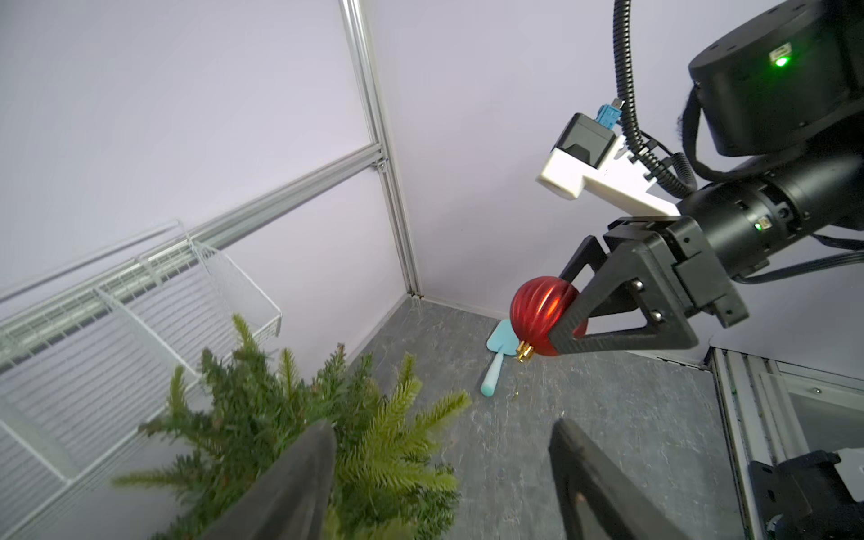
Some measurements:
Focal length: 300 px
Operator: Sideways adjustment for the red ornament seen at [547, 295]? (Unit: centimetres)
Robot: Approximately 7.3 centimetres to the right.
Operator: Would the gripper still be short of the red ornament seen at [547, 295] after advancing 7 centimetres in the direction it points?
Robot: Yes.
